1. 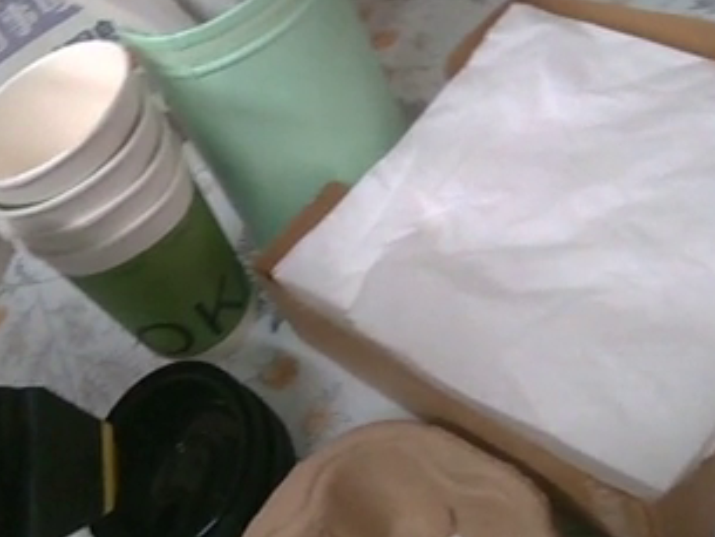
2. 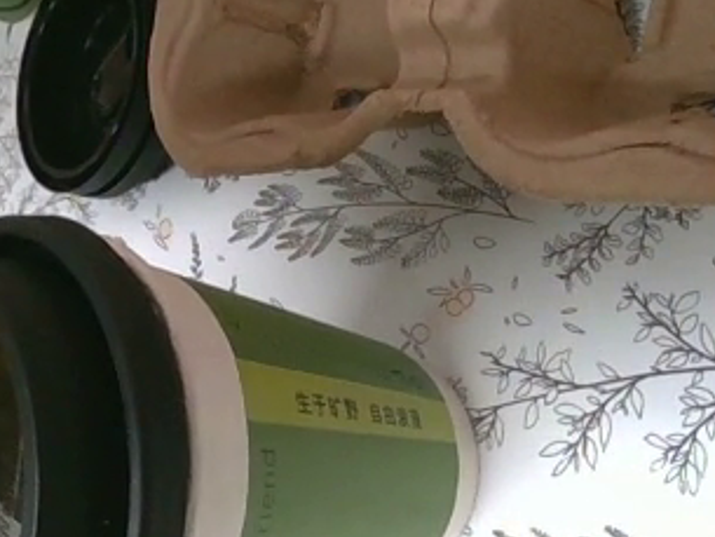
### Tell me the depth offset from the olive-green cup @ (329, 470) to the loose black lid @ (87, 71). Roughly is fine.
That's about 17 cm.

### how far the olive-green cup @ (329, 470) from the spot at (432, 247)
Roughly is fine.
Roughly 10 cm.

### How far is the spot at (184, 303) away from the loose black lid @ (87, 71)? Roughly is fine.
Looks like 22 cm.

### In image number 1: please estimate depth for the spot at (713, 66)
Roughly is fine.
That's 42 cm.

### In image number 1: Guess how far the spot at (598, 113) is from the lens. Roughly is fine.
About 42 cm from the camera.

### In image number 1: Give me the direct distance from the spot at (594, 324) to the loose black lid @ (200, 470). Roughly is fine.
That's roughly 17 cm.

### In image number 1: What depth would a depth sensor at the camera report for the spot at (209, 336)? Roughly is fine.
45 cm, roughly.

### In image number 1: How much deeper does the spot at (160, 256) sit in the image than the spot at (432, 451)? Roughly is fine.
Approximately 6 cm.

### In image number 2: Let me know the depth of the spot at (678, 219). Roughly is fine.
Estimated at 22 cm.

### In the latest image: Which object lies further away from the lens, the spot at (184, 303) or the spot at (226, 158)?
It's the spot at (226, 158).

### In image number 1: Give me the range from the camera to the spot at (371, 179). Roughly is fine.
Somewhere near 44 cm.

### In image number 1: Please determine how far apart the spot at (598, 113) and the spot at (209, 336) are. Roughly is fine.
~21 cm

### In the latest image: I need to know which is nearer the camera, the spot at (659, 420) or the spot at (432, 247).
It looks like the spot at (659, 420) is nearer.

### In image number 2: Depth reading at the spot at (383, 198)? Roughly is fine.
27 cm, roughly.

